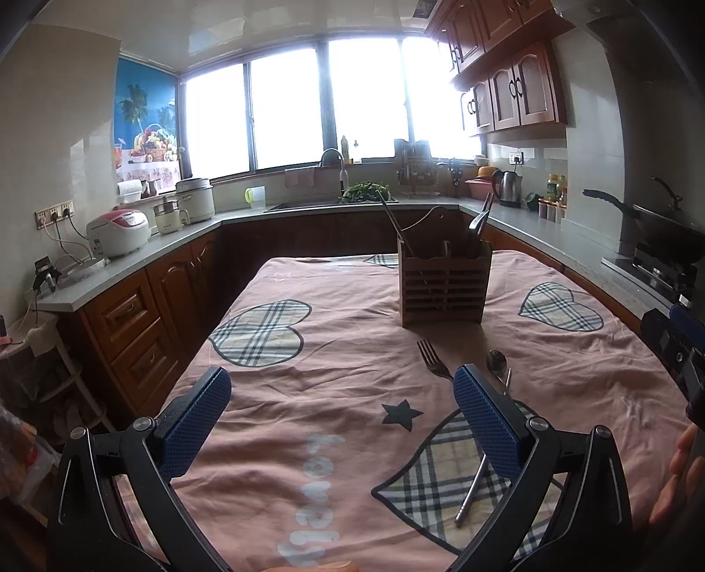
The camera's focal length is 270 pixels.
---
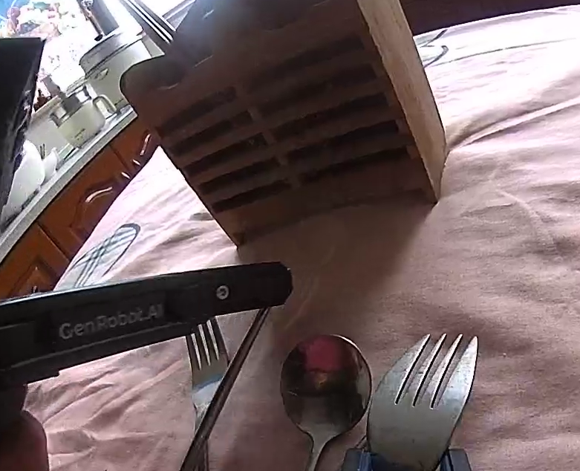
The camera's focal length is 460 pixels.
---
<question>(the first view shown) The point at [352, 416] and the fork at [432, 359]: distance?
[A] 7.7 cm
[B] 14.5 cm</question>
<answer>B</answer>
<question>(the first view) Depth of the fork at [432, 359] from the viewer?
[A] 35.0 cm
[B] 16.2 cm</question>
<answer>A</answer>
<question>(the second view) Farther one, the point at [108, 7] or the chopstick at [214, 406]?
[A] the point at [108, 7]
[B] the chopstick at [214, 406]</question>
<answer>A</answer>
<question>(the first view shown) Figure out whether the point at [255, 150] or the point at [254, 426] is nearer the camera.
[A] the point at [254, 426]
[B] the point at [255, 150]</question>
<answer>A</answer>
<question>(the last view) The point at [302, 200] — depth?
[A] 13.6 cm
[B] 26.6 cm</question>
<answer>B</answer>
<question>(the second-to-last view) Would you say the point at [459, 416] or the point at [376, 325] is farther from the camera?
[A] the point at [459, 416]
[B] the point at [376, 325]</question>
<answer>B</answer>
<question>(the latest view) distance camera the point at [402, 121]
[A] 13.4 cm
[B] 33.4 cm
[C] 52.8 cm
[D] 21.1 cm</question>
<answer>D</answer>
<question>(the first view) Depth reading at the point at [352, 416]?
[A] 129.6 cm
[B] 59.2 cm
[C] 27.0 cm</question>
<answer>C</answer>
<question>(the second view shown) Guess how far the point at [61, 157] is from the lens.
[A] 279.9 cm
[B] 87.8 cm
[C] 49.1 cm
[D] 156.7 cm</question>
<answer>D</answer>
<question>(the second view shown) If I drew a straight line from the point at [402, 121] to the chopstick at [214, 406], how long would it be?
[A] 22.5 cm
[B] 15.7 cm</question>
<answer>B</answer>
